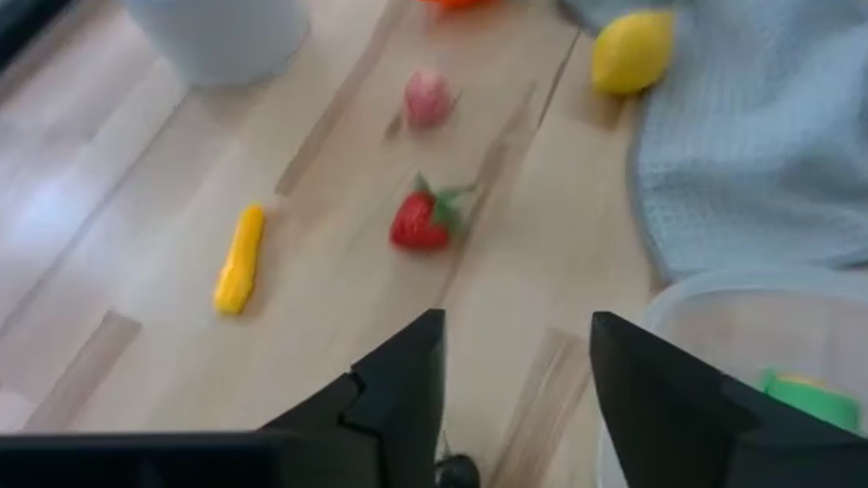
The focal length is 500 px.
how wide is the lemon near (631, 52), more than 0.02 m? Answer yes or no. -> Yes.
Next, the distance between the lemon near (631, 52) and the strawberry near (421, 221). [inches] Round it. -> 6 in.
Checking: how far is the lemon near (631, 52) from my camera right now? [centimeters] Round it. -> 28 cm.
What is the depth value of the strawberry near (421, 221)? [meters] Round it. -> 0.25 m.
